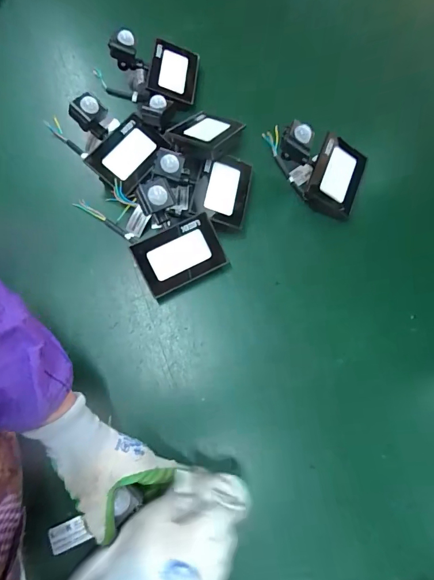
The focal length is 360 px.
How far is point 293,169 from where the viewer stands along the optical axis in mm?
532

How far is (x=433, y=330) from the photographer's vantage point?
0.656 m

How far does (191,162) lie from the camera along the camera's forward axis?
51.3 cm

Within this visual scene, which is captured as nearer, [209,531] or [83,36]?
[209,531]

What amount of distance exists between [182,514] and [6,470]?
171mm

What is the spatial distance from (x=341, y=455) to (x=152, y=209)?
20.98 inches

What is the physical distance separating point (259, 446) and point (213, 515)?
31.7cm

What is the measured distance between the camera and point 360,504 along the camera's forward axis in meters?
0.616

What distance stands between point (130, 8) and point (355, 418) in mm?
905

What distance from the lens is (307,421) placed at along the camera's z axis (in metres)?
0.644

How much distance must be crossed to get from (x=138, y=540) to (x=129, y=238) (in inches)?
13.79

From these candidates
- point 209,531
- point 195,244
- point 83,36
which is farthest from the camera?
point 83,36

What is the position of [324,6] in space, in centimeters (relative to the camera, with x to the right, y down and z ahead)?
(30.4, -80.4, 100.1)

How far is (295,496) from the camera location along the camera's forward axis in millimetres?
596

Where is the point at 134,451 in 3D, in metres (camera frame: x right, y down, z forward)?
(-0.080, 0.156, 0.359)

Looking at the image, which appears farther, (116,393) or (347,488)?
(347,488)

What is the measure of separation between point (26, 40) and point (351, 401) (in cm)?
90.9

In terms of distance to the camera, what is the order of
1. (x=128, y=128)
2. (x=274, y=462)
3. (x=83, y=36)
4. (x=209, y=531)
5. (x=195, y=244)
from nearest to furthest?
1. (x=209, y=531)
2. (x=195, y=244)
3. (x=128, y=128)
4. (x=274, y=462)
5. (x=83, y=36)

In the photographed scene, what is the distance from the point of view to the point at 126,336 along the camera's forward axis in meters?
0.469

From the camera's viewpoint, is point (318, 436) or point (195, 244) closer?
point (195, 244)

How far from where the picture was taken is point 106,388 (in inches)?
18.98

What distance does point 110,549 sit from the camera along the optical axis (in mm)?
340

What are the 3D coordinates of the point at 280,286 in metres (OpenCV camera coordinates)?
(0.085, -0.005, 0.487)
